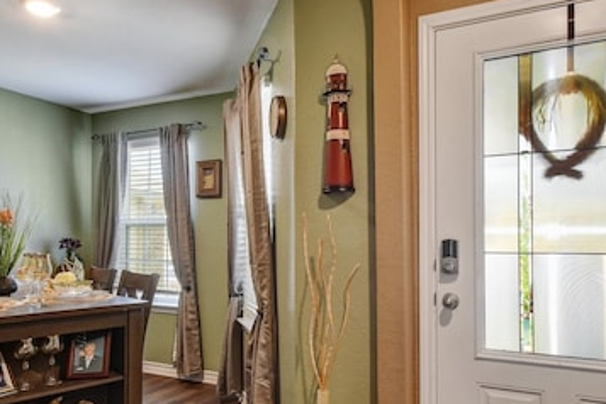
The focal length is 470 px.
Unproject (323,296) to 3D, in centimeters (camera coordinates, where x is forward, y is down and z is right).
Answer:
(203, 42, 9)

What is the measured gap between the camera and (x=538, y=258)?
5.60ft

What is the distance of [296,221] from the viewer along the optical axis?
2.16m

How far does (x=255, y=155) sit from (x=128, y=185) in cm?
225

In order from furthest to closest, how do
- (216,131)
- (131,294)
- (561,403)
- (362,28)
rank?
1. (216,131)
2. (131,294)
3. (362,28)
4. (561,403)

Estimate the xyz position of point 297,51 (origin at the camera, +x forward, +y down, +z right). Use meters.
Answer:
(2.20, -0.68, -0.02)

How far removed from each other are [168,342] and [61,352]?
2.37m

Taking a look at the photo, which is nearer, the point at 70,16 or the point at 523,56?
the point at 523,56

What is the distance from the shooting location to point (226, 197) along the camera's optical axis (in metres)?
3.73

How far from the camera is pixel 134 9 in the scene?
264 cm

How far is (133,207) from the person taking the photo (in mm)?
4401

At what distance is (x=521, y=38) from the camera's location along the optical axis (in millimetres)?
1765

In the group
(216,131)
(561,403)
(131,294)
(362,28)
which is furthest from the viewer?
(216,131)

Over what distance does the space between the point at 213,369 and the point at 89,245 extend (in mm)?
1746

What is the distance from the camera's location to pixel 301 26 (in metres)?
2.20

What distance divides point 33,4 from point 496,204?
8.28 ft

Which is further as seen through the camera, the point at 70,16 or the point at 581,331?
the point at 70,16

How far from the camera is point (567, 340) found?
1.64 m

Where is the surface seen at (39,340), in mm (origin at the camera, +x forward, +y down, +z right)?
(1789, 534, -1001)

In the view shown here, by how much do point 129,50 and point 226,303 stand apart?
6.52 ft

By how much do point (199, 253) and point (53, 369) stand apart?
7.11 ft

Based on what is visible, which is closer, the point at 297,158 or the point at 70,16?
the point at 297,158

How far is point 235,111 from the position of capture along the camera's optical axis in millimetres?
3386
